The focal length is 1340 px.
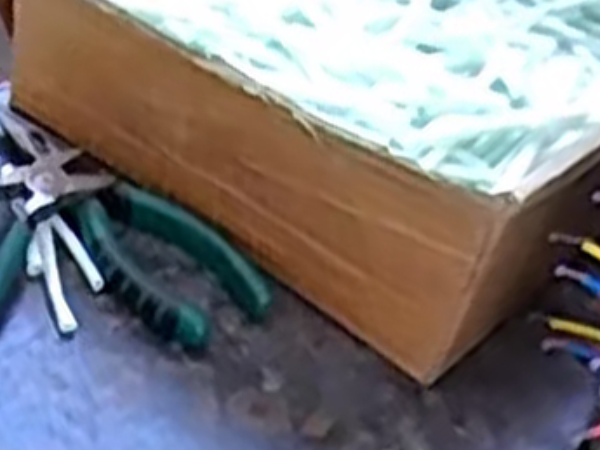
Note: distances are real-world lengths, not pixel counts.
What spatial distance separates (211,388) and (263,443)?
29mm

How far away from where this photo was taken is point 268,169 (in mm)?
515

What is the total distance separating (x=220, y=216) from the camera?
1.821 feet

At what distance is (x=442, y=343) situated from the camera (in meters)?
0.52

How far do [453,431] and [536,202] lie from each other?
91 mm

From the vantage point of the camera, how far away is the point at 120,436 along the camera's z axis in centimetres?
46.8

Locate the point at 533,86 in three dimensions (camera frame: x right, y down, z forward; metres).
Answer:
(0.098, -0.060, 0.591)

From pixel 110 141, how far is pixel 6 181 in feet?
0.19

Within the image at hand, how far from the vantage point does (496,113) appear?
0.56 metres

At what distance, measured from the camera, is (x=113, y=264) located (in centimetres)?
52.0

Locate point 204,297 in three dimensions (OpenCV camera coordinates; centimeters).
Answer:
(-3.8, 2.9, 53.3)

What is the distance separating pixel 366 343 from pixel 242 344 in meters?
0.05

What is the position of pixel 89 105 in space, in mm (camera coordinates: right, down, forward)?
(-88, -51, 560)

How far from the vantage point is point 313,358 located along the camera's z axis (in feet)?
1.72

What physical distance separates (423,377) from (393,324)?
2.5cm

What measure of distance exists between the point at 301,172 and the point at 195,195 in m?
0.07

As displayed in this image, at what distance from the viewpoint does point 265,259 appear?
1.805 ft

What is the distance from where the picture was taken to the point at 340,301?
1.745 ft
